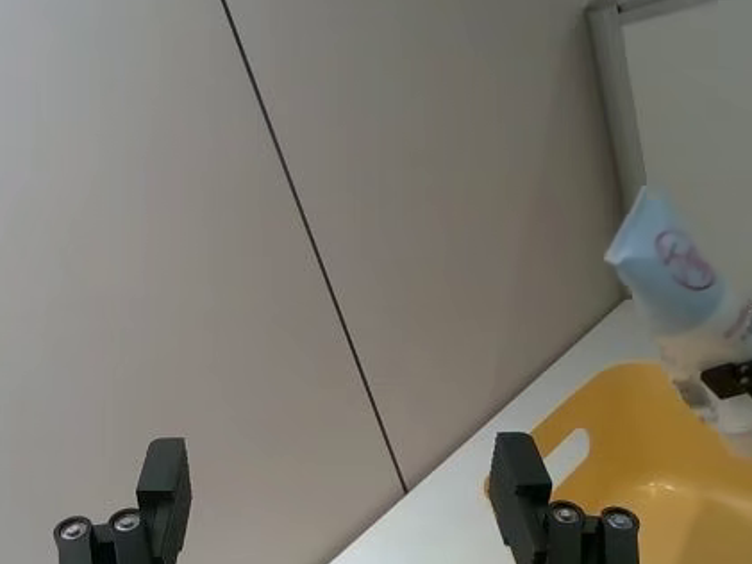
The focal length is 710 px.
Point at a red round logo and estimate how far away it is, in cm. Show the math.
Position in the image: (688, 268)
Endpoints: (659, 232), (705, 288)
Apparent span = √((705 - 659)² + (288 - 232)²) = 72 px
Actual span ≈ 3.6 cm
Depth = focal length · actual span / apparent span = 710 · 3.6 / 72 = 35.5 cm
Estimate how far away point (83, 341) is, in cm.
48.4
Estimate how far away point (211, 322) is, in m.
0.542
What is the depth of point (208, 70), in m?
0.511
